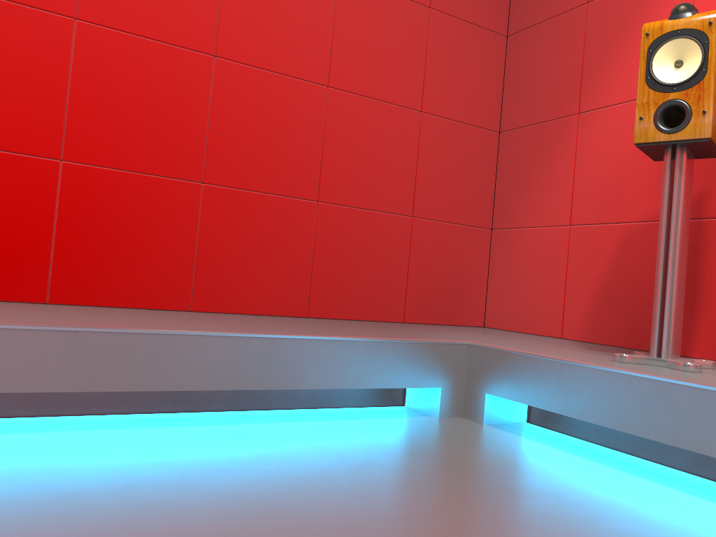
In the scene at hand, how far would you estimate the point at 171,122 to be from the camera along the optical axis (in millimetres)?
2343

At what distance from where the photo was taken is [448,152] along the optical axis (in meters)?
3.02

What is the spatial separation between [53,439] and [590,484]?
48.1 inches

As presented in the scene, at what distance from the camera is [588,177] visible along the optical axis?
8.78 ft

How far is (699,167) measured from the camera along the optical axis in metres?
2.25

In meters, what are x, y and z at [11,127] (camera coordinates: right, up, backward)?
(-1.16, 0.47, -2.08)

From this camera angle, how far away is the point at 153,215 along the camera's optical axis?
2.31 m

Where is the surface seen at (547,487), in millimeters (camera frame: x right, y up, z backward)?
(416, -481, -1365)

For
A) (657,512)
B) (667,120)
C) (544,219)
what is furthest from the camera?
(544,219)

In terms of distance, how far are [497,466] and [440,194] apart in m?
1.72

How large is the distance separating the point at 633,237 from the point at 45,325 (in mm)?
2102

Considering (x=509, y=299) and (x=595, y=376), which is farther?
(x=509, y=299)

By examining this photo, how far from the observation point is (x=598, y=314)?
101 inches

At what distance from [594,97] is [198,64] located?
5.46 feet

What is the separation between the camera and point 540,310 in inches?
112

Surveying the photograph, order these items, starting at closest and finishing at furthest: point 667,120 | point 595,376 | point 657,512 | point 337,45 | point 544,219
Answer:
point 657,512 < point 595,376 < point 667,120 < point 337,45 < point 544,219

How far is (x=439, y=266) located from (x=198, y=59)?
1424 mm

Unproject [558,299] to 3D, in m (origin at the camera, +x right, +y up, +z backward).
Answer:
(0.89, -0.14, -2.76)

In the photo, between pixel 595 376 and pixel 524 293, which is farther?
pixel 524 293

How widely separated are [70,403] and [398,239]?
1639 mm

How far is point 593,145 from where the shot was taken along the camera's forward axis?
2.67m

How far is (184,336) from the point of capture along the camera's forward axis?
1583 mm

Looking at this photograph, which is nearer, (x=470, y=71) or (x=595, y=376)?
(x=595, y=376)
